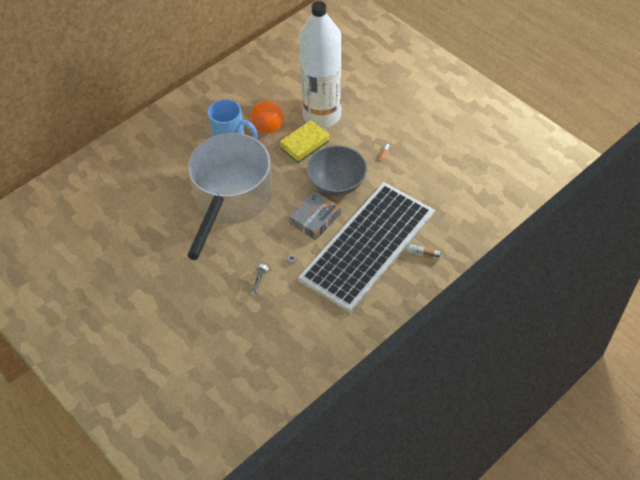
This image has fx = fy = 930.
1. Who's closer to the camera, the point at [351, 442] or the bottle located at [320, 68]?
the point at [351, 442]
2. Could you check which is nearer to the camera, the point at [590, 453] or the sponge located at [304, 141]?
the sponge located at [304, 141]
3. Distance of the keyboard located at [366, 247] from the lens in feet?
6.1 ft
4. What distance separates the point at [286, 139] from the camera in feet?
6.7 ft
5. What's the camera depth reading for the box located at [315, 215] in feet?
6.3 ft
